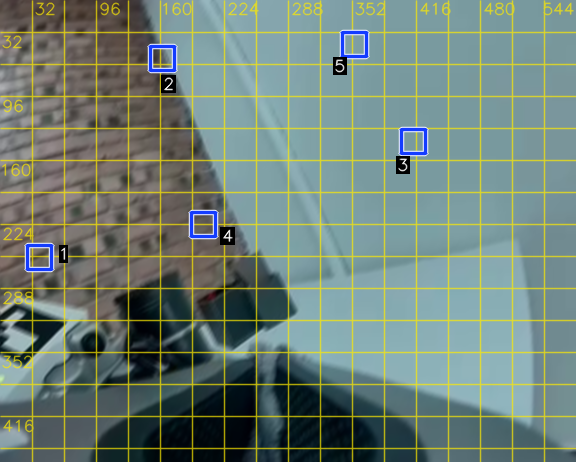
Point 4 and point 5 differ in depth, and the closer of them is point 5.
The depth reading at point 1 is 55.3 centimetres.
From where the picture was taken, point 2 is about 95.0 centimetres away.
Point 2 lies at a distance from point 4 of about 78.2 centimetres.
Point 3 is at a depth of 48.4 centimetres.
